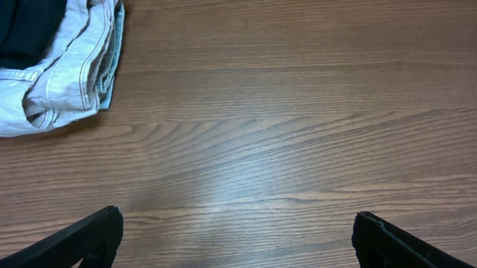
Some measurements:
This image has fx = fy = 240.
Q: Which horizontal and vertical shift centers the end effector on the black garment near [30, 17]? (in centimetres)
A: left 23.1; up 7.2
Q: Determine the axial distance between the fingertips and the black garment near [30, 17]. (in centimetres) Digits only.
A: 22.5
